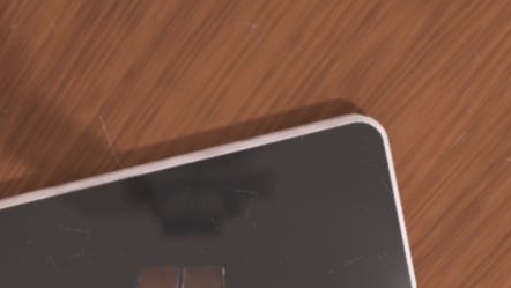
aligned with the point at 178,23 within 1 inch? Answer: no
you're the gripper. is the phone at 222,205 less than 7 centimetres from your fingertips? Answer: yes
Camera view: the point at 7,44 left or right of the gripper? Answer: left
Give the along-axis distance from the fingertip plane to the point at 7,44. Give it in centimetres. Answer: about 4 centimetres
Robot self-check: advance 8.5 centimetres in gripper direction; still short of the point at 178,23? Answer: no
